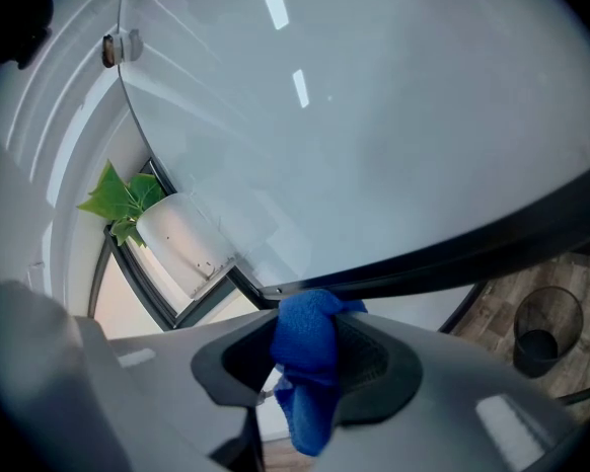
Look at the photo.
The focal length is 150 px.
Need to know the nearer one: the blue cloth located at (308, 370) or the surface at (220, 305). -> blue cloth located at (308, 370)
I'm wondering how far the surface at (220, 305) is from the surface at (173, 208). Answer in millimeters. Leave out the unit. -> 817
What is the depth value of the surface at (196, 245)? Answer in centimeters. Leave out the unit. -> 14.6
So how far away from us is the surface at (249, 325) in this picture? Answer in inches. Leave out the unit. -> 3.1
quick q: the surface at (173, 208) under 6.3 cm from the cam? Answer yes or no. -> no
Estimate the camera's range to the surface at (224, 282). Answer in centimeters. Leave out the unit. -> 75.8
